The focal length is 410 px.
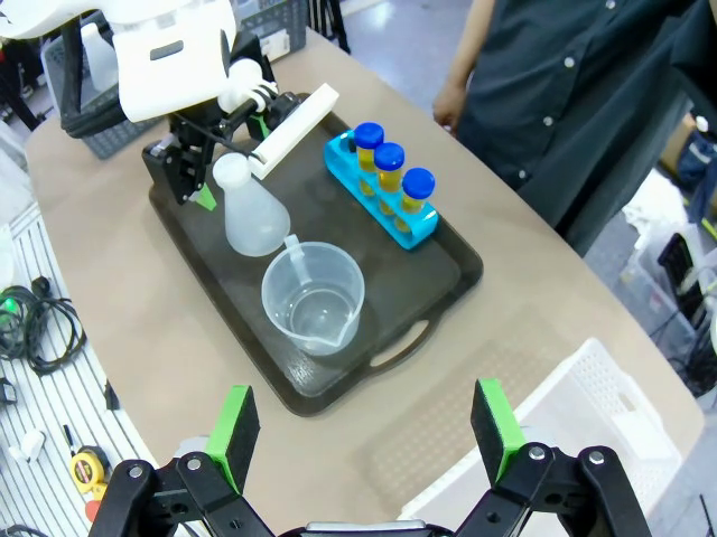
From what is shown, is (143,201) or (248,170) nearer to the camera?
(248,170)

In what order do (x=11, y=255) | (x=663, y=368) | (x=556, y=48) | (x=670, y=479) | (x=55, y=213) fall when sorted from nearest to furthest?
(x=670, y=479) → (x=556, y=48) → (x=663, y=368) → (x=55, y=213) → (x=11, y=255)

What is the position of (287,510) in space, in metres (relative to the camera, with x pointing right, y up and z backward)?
(-0.081, -0.263, -0.400)

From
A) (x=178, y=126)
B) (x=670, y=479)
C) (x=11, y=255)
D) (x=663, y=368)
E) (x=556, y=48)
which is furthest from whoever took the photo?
(x=11, y=255)

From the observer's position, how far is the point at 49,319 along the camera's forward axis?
608mm

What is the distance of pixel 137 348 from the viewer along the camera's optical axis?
466 mm

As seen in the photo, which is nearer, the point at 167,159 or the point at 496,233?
the point at 167,159

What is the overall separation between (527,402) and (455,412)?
8.7 cm

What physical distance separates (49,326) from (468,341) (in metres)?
0.724

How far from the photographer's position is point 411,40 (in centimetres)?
199.0

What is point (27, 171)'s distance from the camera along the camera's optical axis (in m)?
1.566

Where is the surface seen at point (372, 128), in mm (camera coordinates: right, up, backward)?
(15, 167, -437)

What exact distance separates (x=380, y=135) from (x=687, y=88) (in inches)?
14.54

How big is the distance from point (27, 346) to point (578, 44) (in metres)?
0.991

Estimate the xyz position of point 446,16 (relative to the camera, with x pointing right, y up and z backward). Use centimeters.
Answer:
(53.4, 160.1, -210.4)

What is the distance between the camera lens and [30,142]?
0.600m

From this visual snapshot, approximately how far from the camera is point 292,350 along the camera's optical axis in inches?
18.23

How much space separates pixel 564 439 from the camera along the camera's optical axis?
42.4 cm

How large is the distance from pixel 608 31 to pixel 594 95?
94 millimetres

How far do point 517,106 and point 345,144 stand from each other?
10.05 inches

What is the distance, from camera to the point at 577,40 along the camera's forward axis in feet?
1.274

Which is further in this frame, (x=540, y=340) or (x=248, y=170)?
(x=540, y=340)

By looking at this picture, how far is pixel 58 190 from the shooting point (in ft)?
1.820
